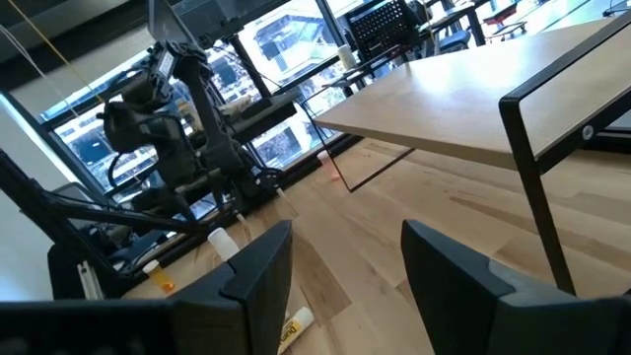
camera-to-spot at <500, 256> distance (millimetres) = 304
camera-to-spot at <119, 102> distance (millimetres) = 475
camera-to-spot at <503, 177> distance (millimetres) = 402
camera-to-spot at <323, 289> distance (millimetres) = 385
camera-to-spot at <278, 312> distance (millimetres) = 83
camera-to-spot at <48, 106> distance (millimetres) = 2888
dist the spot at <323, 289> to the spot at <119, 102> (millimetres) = 404
